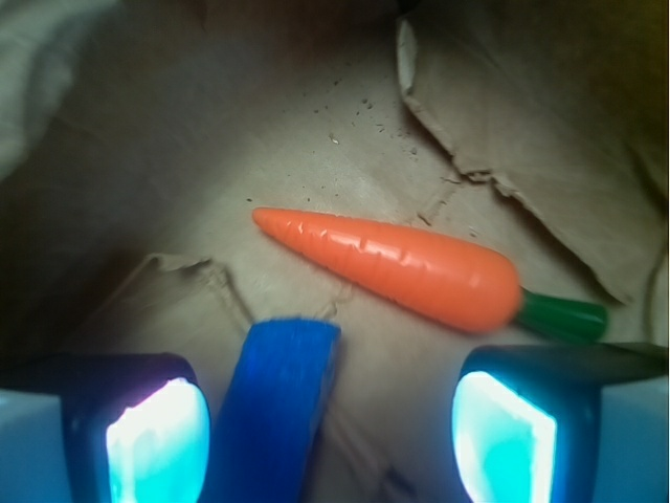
From the viewpoint of this photo, the brown paper is 5.6 inches away.
The longest visible dimension of the toy carrot is 4.8 inches.
The real-world width of the toy carrot is close to 1.1 inches.
The image puts the blue sponge at a depth of 3.7 inches.
